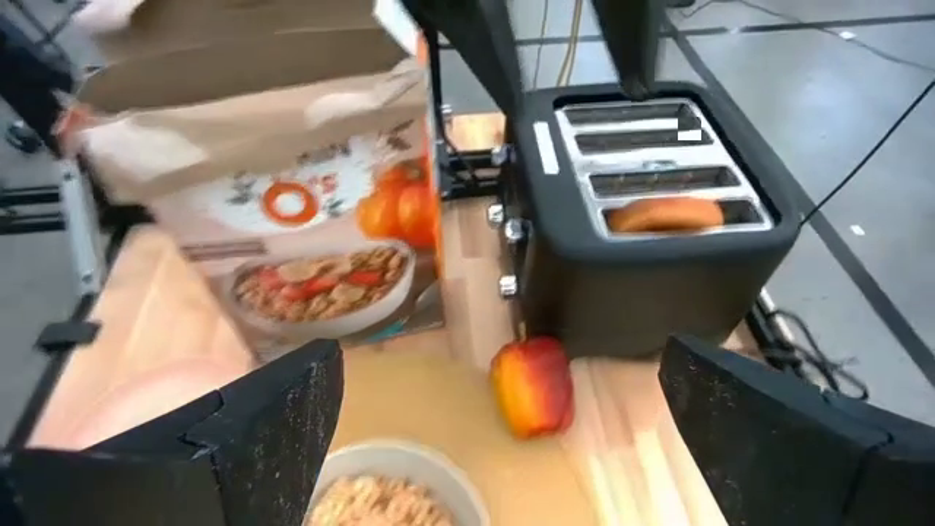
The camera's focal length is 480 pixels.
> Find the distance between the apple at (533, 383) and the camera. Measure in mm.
402 mm
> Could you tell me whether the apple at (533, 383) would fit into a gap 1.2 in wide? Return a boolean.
false
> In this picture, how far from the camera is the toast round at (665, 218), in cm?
38.1 cm
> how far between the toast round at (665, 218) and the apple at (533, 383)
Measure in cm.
17.3 cm
